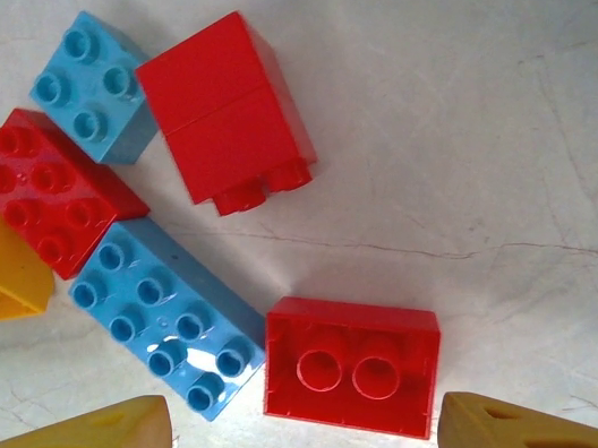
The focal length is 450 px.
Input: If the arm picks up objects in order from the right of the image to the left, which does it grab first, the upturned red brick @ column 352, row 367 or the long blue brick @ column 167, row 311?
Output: The upturned red brick
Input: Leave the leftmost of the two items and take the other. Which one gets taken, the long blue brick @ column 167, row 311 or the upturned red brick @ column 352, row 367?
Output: The upturned red brick
